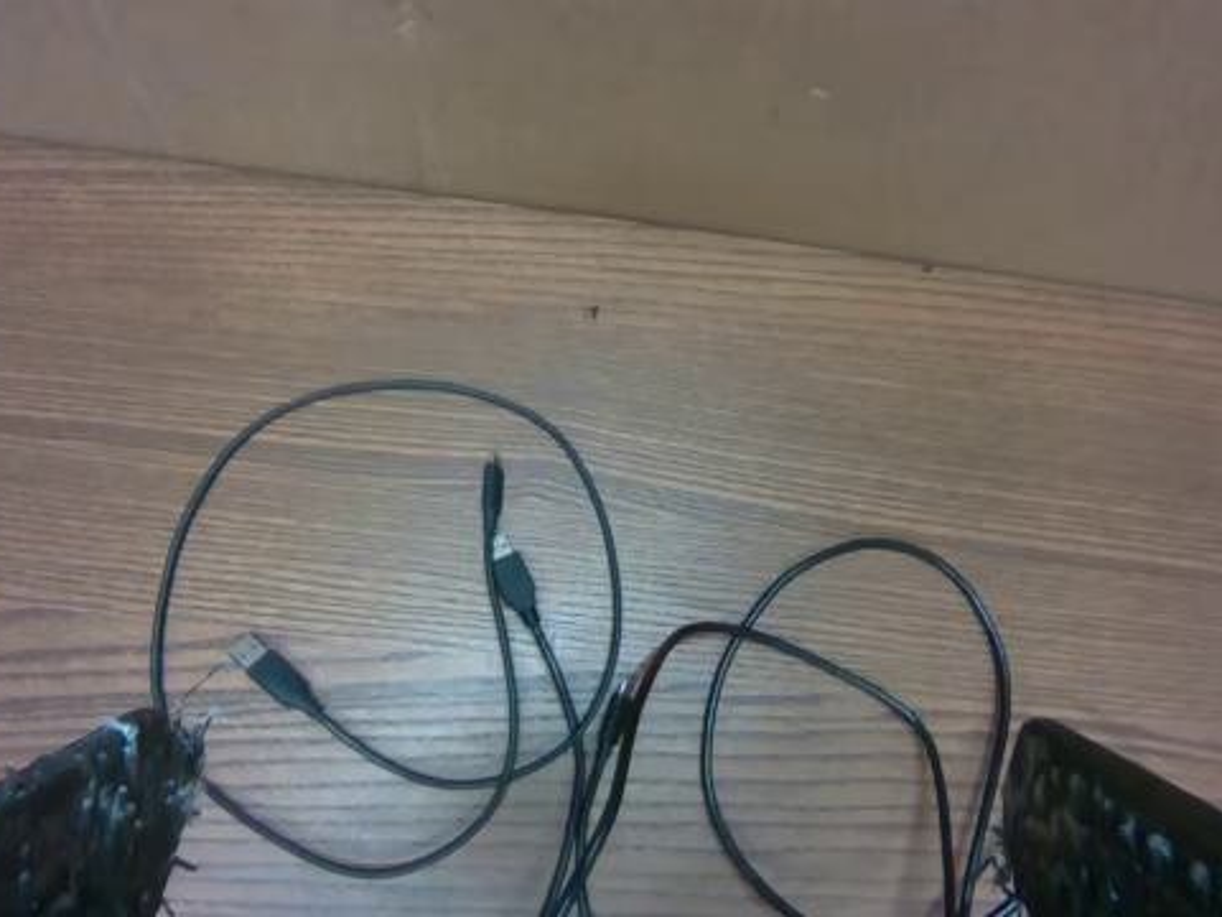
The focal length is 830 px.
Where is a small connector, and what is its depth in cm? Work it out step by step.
Location: (273, 673)
Edges: (238, 639), (314, 715)
Size in pixels = √((314 - 238)² + (715 - 639)²) = 107 px
Real size ≈ 5.1 cm
Distance = focal length × real size / size in pixels = 830 × 5.1 / 107 = 39.6 cm
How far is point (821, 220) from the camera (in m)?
0.47
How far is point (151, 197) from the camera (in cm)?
46.4
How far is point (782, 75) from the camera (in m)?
0.38
